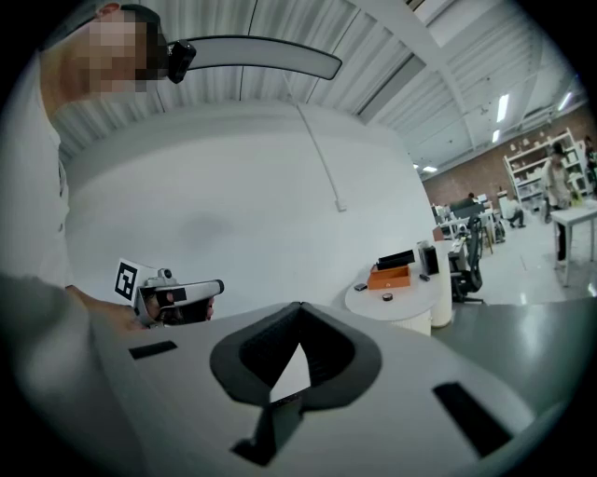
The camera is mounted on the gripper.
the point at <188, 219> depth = 0.69m
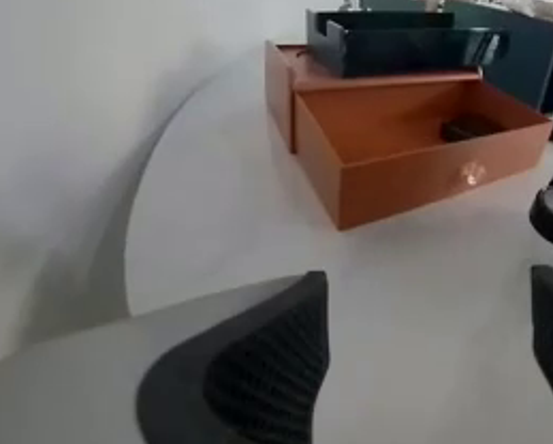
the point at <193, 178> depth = 0.31m
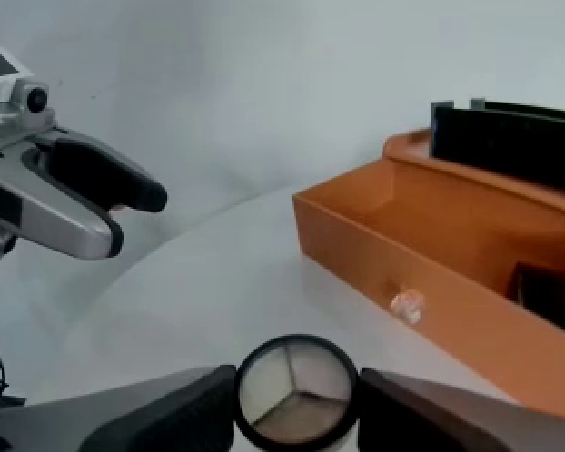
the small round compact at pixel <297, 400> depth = 0.09m
